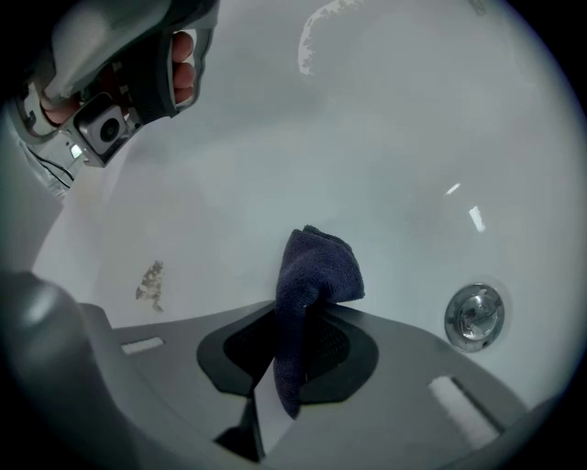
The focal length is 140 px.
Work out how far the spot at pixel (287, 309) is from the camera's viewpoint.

Roughly 3.5 in from the viewpoint.

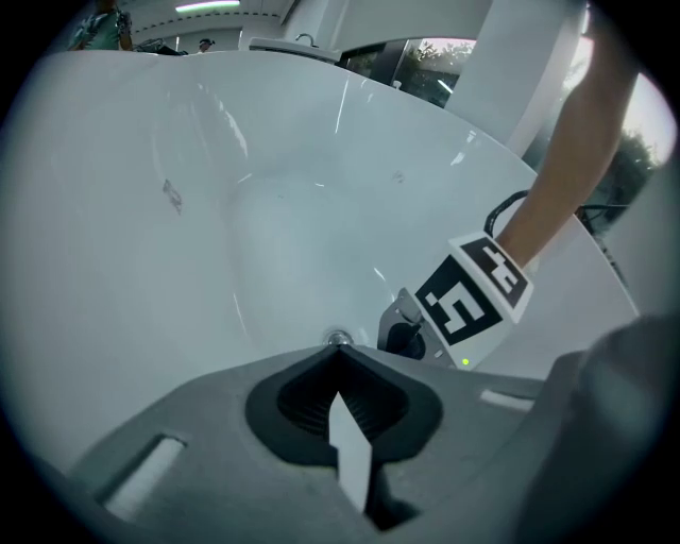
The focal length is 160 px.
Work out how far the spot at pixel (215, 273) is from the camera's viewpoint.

Roughly 12.1 in from the viewpoint.

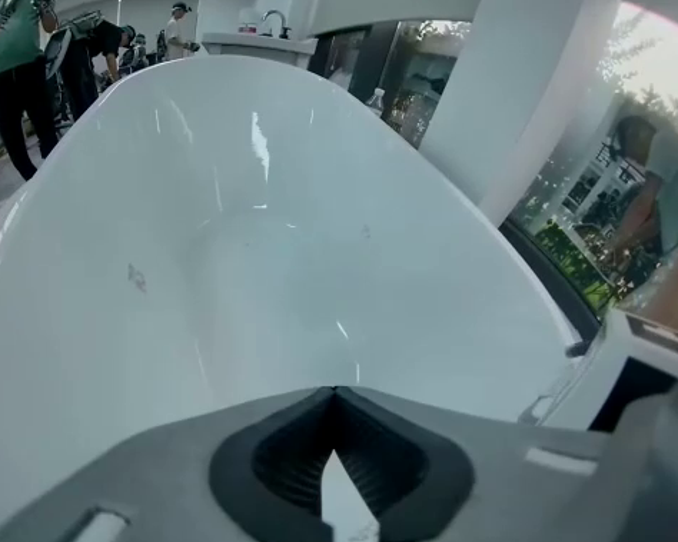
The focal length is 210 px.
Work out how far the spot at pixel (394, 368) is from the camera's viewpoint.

Roughly 18.3 in from the viewpoint.

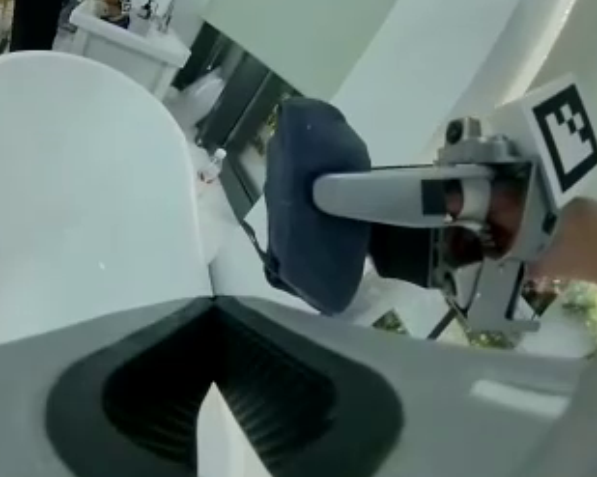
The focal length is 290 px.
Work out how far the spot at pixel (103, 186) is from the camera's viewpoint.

Roughly 32.5 in from the viewpoint.

